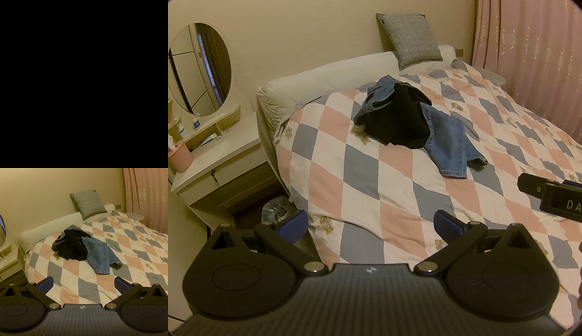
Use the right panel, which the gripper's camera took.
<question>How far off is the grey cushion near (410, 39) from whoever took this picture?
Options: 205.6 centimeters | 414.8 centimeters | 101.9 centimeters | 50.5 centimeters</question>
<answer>101.9 centimeters</answer>
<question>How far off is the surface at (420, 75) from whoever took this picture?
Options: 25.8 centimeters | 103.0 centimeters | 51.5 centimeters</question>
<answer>103.0 centimeters</answer>
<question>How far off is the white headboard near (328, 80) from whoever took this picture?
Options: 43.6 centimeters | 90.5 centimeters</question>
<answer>90.5 centimeters</answer>
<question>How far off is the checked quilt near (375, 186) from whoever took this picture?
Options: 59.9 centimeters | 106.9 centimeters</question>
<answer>59.9 centimeters</answer>
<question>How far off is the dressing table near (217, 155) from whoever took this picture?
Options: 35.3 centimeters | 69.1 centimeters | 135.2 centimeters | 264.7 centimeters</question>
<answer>69.1 centimeters</answer>
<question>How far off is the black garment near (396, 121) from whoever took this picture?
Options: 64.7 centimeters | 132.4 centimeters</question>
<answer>64.7 centimeters</answer>
